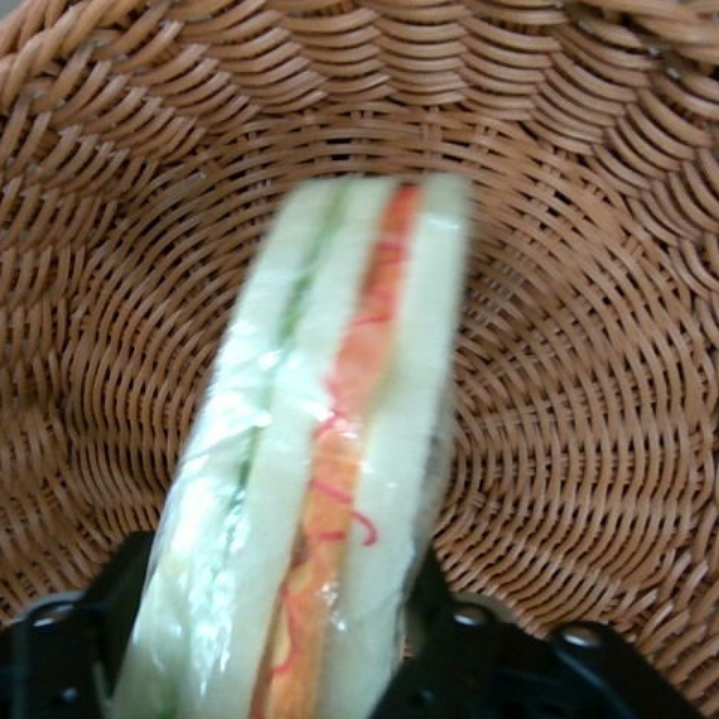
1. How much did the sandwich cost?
I can't tell the sandwich's price from the photo.
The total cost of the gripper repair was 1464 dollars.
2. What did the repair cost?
1464 dollars
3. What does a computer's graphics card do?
It processes and renders images for display on a screen.
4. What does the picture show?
A black gripper holds a plastic-wrapped sandwich with green and orange-red fillings over a brown woven basket.
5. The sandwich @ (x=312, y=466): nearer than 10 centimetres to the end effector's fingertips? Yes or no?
Yes
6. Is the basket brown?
Yes, the basket is brown.
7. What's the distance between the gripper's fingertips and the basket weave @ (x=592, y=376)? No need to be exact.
11 centimetres
